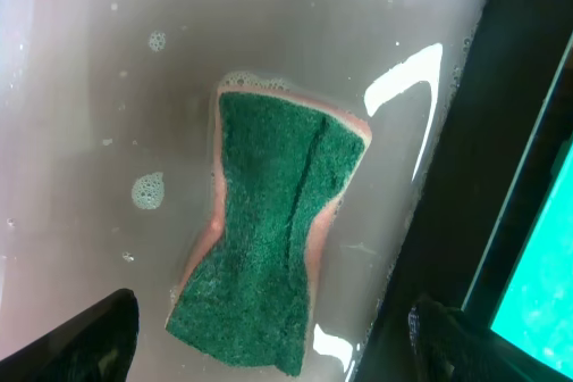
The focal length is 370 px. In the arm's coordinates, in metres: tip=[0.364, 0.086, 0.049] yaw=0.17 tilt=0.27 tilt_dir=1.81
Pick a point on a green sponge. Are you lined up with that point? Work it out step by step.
Green sponge: pixel (275, 223)
Where the gripper would land: (274, 248)
Gap right in the picture ≈ 0.001 m
Gap up in the picture ≈ 0.010 m
Picture right, in the arm's axes = (cos(yaw), sin(yaw)) = (cos(0.17), sin(0.17)) = (0.986, 0.169)
Picture up, in the arm's axes = (-sin(yaw), cos(yaw)) = (-0.169, 0.986)
Move = gap right × picture right + gap up × picture up = 0.001 × (0.986, 0.169) + 0.010 × (-0.169, 0.986) = (-0.001, 0.010) m
Goal = tip + move = (0.364, 0.086) + (-0.001, 0.010) = (0.363, 0.096) m
Length of the move = √((-0.001)² + 0.010²) = 0.010 m
Lined up (within 0.02 m)? 0.010 < 0.02, so yes
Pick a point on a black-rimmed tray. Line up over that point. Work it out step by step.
Black-rimmed tray: pixel (502, 143)
Where the gripper would land: (274, 248)
Gap right in the picture ≈ 0.066 m
Gap up in the picture ≈ 0.042 m
Picture right, in the arm's axes = (cos(yaw), sin(yaw)) = (cos(0.17), sin(0.17)) = (0.986, 0.169)
Picture up, in the arm's axes = (-sin(yaw), cos(yaw)) = (-0.169, 0.986)
Move = gap right × picture right + gap up × picture up = 0.066 × (0.986, 0.169) + 0.042 × (-0.169, 0.986) = (0.058, 0.053) m
Goal = tip + move = (0.364, 0.086) + (0.058, 0.053) = (0.422, 0.139) m
Length of the move = √(0.058² + 0.053²) = 0.079 m
Lined up before the move (within 0.02 m)? 0.079 ≥ 0.02, so no
